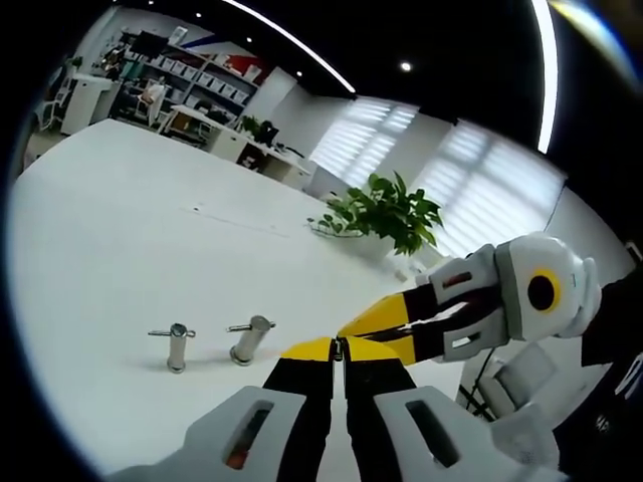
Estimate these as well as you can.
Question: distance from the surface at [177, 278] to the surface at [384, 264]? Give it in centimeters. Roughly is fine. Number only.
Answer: 86

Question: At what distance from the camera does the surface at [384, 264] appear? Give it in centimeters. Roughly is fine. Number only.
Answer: 96

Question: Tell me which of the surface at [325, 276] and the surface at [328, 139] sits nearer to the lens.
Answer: surface at [325, 276]

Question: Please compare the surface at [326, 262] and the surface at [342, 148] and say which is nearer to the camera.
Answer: surface at [326, 262]

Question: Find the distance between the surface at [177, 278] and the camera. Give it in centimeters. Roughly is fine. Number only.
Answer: 22

